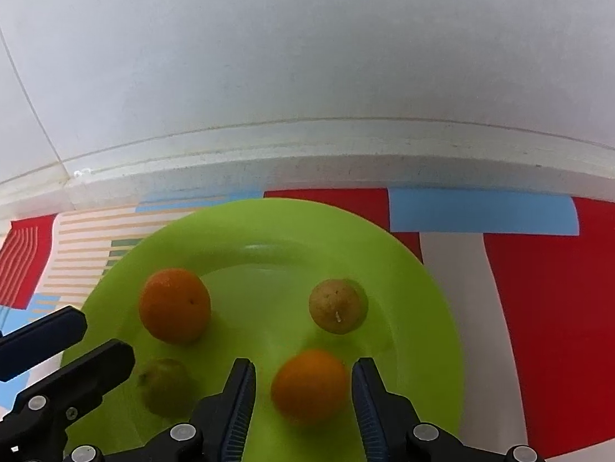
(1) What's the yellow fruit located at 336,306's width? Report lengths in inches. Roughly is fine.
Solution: 1 inch.
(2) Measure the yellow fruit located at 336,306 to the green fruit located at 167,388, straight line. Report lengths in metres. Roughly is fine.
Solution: 0.09 metres.
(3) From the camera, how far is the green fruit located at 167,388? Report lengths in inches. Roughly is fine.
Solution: 6 inches.
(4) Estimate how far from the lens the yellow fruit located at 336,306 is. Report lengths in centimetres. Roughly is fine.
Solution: 16 centimetres.
